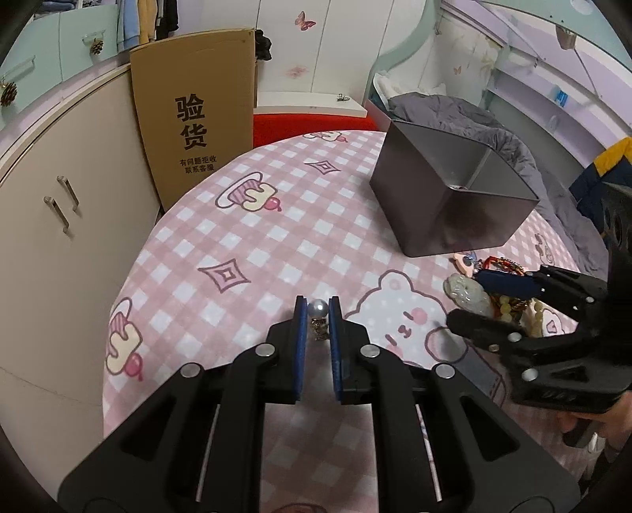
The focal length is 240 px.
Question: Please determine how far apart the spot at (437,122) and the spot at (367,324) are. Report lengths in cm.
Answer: 132.4 centimetres

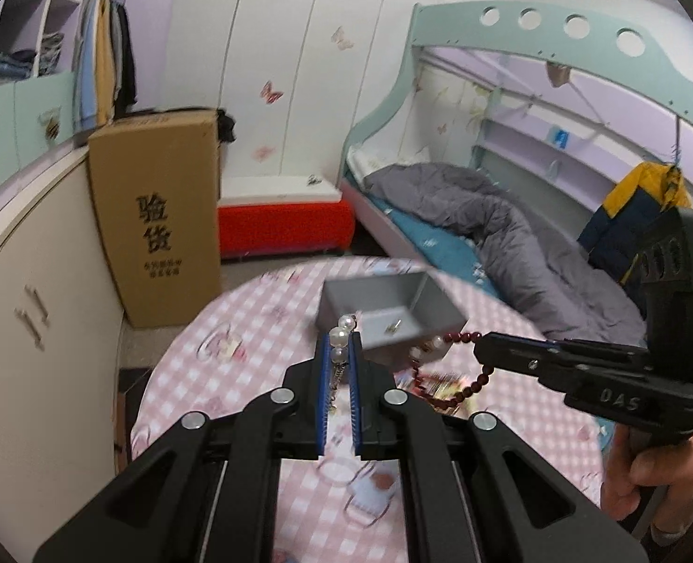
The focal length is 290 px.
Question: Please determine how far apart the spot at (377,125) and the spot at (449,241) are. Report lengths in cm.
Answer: 91.4 centimetres

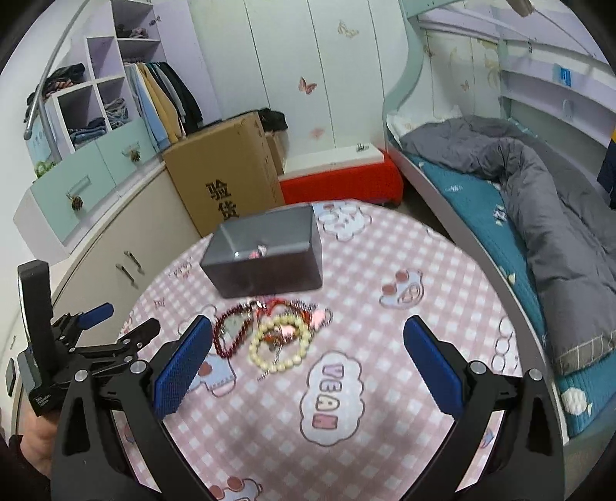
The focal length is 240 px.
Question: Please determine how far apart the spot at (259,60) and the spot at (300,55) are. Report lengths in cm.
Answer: 27.2 centimetres

